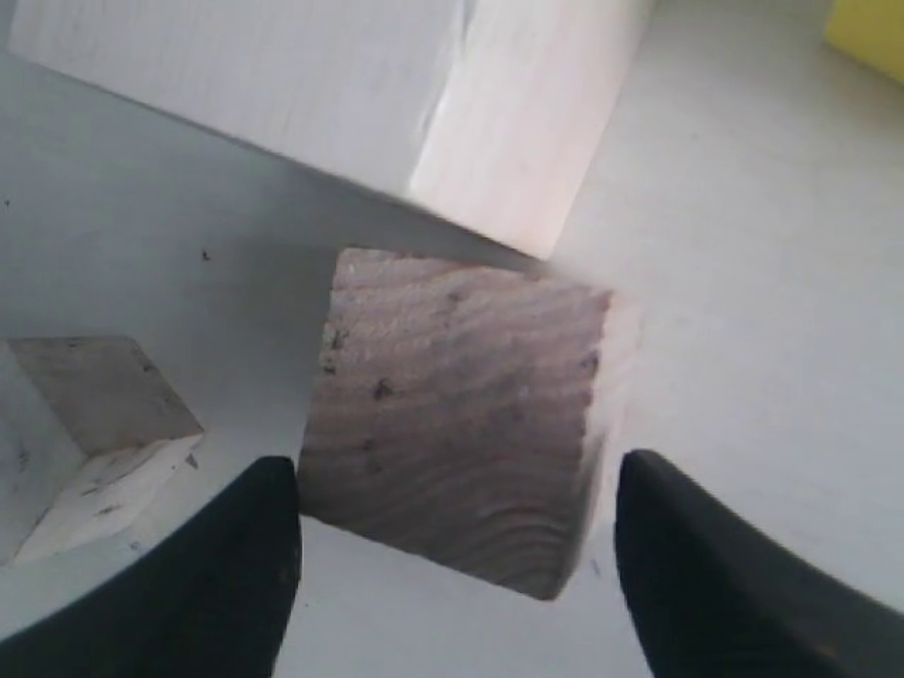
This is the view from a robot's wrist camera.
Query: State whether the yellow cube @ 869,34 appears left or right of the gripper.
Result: In this image, the yellow cube @ 869,34 sits on the gripper's right.
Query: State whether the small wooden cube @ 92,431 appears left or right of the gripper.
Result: In this image, the small wooden cube @ 92,431 sits on the gripper's left.
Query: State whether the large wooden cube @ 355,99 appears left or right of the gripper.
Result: In this image, the large wooden cube @ 355,99 sits on the gripper's left.
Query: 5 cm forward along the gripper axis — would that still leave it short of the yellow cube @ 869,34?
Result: no
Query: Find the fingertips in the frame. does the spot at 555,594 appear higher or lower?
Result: In the frame, the spot at 555,594 appears lower than the fingertips.
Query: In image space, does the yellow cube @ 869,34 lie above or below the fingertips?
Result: The yellow cube @ 869,34 appears above the fingertips in the shot.
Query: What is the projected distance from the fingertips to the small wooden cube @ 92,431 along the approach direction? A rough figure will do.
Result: Moving straight along its axis, the tool tip reaches the level of the small wooden cube @ 92,431 after 0.04 m.
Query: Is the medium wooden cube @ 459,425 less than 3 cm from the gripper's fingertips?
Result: yes
